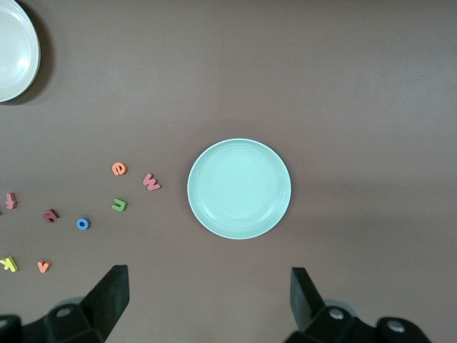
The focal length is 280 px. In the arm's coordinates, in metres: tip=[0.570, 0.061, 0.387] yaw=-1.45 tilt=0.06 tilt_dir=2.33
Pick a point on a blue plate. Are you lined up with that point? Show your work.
Blue plate: pixel (238, 184)
Spot straight below the gripper: (231, 173)
Gap right in the image ≈ 0.014 m
Gap up in the image ≈ -0.020 m
Image right, in the arm's axes = (cos(yaw), sin(yaw)) = (cos(-1.45), sin(-1.45)) = (0.121, -0.993)
Image up, in the arm's axes = (-sin(yaw), cos(yaw)) = (0.993, 0.121)
Move = gap right × image right + gap up × image up = 0.014 × (0.121, -0.993) + (-0.020) × (0.993, 0.121) = (-0.018, -0.016) m
Target = tip + move = (0.570, 0.061) + (-0.018, -0.016) = (0.552, 0.045) m
Length of the move = √((-0.018)² + (-0.016)²) = 0.024 m
Lined up (within 0.02 m)? 0.024 ≥ 0.02, so no
